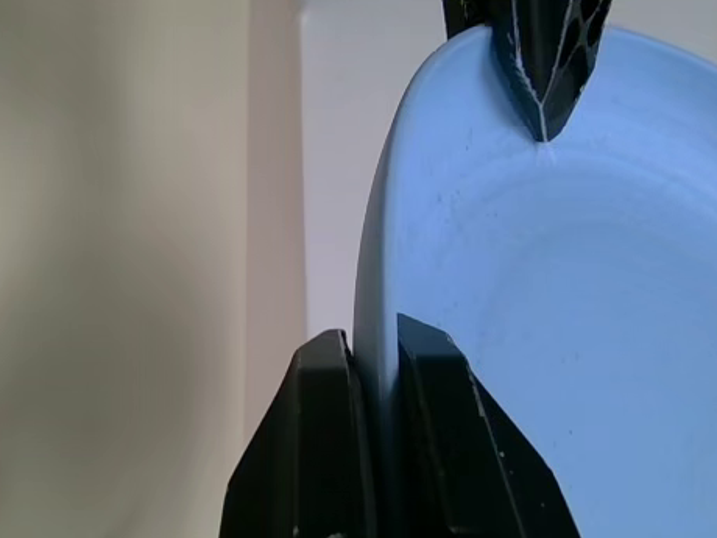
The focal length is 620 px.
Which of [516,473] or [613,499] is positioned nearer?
[516,473]

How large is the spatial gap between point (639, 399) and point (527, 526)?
83 mm

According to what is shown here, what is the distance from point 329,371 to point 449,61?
0.072 m

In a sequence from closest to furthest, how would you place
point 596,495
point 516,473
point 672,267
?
point 516,473 < point 596,495 < point 672,267

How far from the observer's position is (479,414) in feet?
0.233

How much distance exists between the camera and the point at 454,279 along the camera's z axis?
12.3cm

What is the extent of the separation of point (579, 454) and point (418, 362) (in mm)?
61

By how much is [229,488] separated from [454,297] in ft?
0.221

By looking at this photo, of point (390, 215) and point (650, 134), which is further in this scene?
point (650, 134)

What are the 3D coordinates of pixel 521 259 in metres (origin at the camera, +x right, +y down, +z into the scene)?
(0.035, -0.002, 0.136)

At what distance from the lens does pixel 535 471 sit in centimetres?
6.7

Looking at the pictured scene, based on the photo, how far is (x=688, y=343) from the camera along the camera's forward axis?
150mm

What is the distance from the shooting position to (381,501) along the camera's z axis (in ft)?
0.235

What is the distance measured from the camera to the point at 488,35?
130 mm

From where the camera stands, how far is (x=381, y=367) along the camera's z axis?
3.02 inches

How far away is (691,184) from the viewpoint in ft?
0.582

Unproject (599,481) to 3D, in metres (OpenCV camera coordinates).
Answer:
(0.046, 0.040, 0.119)

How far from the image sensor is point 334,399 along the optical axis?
0.233 ft

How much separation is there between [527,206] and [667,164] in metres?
0.057

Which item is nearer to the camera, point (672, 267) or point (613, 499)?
point (613, 499)

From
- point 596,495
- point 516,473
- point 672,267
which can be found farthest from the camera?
point 672,267

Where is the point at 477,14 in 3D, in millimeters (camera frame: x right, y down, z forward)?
(25, -53, 134)
